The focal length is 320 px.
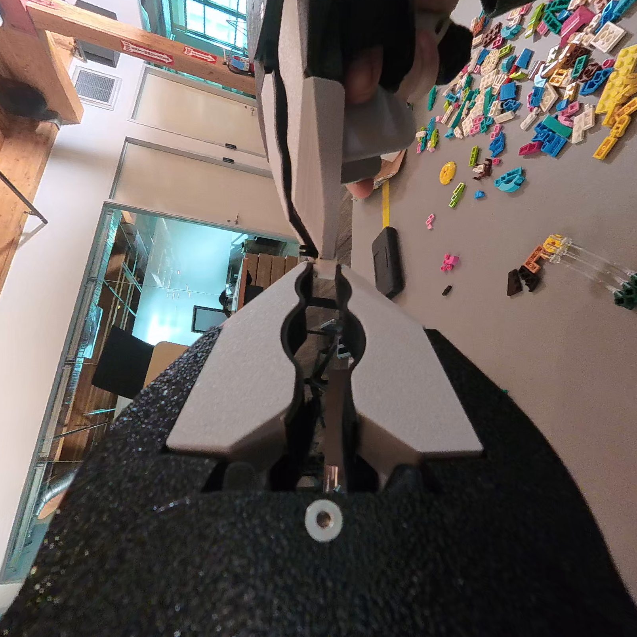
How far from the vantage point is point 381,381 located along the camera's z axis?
0.261 ft

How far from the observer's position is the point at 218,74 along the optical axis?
10.121 feet

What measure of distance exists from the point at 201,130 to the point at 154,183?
1.064 meters

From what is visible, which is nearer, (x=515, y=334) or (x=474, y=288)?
(x=515, y=334)

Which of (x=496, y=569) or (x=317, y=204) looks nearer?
(x=496, y=569)

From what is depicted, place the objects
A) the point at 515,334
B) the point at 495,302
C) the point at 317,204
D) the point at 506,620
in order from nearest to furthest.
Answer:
1. the point at 506,620
2. the point at 317,204
3. the point at 515,334
4. the point at 495,302

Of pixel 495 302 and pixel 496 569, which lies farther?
pixel 495 302

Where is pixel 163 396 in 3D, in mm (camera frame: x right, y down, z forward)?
(-36, 18, 76)

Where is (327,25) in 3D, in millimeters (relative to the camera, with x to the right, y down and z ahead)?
(3, -101, 103)

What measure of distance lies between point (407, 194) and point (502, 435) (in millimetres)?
554

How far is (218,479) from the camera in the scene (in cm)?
6.3

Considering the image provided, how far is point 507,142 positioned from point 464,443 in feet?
1.357

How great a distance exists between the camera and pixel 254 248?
444.6 cm

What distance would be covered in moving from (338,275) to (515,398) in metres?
0.283

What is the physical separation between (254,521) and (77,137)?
5190 millimetres

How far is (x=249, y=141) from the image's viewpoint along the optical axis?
14.846 ft

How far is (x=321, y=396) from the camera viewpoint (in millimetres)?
2712

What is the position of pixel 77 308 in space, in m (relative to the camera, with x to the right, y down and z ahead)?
(-2.592, -0.127, 3.452)

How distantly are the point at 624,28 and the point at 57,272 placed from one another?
14.486 feet

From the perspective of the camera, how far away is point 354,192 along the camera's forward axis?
0.176 meters

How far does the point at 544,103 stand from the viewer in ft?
1.010

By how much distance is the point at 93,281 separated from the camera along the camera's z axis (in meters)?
3.598

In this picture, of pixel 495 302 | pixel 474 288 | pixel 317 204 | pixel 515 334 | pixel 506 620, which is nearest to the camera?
pixel 506 620
